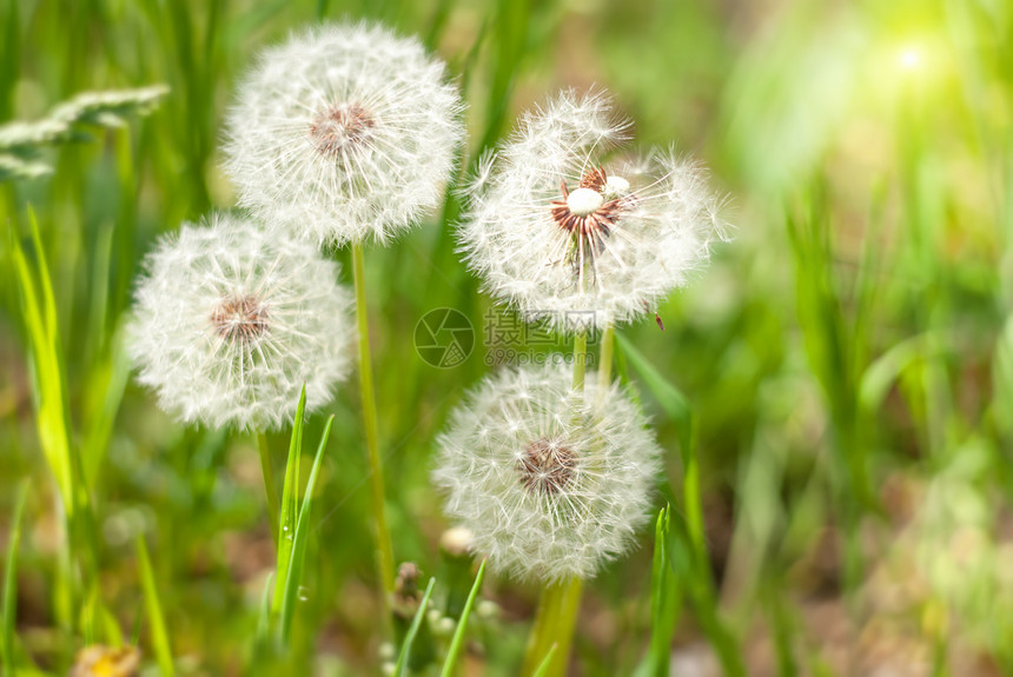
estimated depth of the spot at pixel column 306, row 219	22 centimeters
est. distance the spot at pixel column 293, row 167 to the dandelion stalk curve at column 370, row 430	5 centimeters
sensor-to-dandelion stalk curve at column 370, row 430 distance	23 centimeters
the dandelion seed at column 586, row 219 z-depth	22 centimeters
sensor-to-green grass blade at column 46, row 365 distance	24 centimeters
